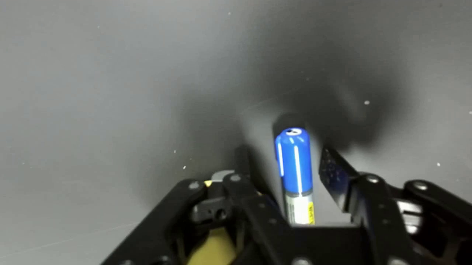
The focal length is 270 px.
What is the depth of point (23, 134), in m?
0.19
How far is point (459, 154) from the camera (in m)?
0.17
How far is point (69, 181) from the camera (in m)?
0.21
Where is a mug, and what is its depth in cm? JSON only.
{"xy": [214, 250], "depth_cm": 11.6}
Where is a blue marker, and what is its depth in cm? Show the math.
Location: (297, 162)
Opposite edges: (281, 177), (312, 175)
Apparent size = √((312 − 281)² + (177 − 175)²) = 31 px
Real size ≈ 1.9 cm
Distance = focal length × real size ÷ apparent size = 270 × 1.9 ÷ 31 = 16.5 cm
